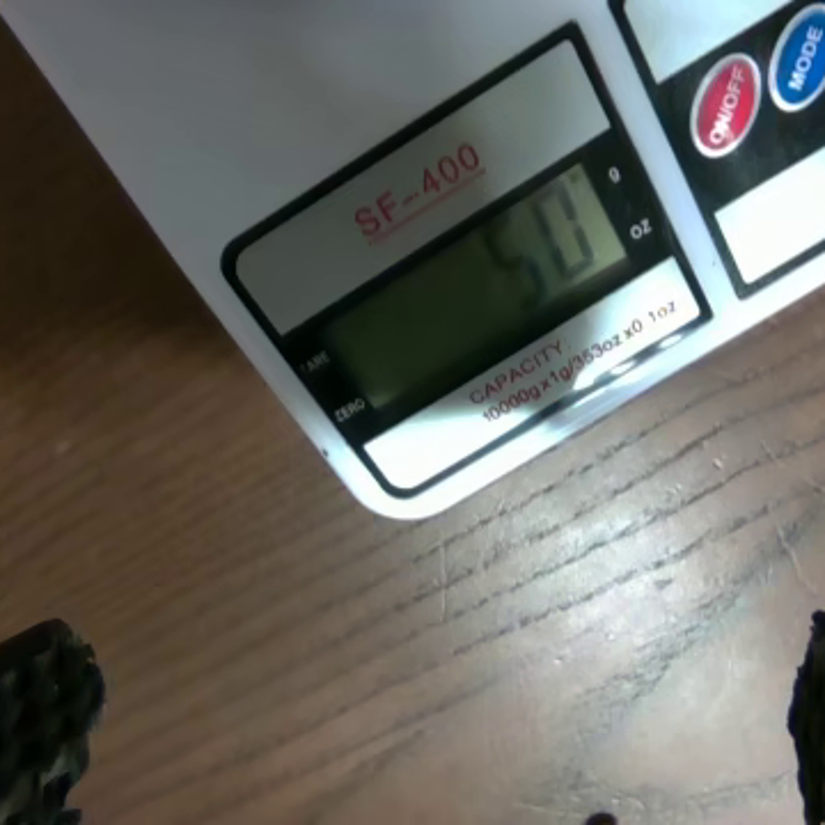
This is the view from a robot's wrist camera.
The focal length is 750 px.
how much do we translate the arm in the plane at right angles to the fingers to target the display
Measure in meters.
right: 0.009, up: 0.036

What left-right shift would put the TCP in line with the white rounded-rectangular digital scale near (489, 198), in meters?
right: 0.007

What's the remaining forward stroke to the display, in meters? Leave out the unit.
0.055

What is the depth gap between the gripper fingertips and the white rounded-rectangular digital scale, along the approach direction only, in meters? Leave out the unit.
0.056

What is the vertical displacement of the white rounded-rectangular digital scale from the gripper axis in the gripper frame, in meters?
up: 0.050

